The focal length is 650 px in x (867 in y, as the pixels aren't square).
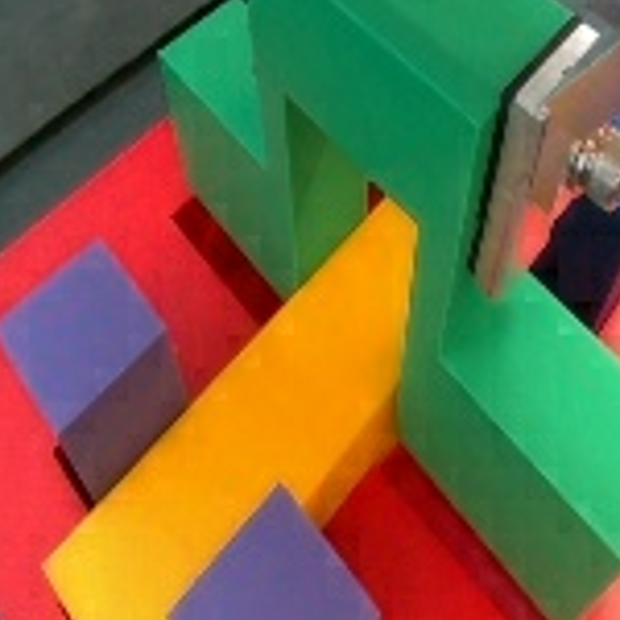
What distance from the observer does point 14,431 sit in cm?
20.7

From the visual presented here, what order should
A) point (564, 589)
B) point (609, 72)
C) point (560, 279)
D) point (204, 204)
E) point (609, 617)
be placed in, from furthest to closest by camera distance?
1. point (204, 204)
2. point (560, 279)
3. point (609, 617)
4. point (564, 589)
5. point (609, 72)

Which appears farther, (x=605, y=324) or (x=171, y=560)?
(x=605, y=324)

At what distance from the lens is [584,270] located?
190 mm

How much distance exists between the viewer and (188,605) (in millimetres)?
128

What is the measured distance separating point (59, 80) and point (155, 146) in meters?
0.106

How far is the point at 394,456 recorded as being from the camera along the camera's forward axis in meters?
0.234

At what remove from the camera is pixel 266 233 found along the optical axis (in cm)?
20.6

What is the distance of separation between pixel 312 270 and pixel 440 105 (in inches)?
3.74

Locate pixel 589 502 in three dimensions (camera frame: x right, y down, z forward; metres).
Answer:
(0.061, 0.032, 0.139)

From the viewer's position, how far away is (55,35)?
1.073ft

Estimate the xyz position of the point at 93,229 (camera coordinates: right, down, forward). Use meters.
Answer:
(-0.079, -0.022, 0.240)

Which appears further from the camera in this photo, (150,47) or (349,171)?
(150,47)

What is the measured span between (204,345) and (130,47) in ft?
0.592

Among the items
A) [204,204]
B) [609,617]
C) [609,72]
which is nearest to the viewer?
[609,72]

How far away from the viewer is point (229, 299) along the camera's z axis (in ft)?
0.742

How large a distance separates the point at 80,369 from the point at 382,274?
0.088m

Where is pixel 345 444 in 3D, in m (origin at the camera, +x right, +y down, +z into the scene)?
(0.010, 0.027, 0.174)

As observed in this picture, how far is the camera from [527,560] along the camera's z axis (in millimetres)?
169

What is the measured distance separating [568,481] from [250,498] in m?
0.077

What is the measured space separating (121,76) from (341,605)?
28.9 centimetres

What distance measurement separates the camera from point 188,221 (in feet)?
0.818

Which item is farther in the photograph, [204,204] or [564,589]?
[204,204]
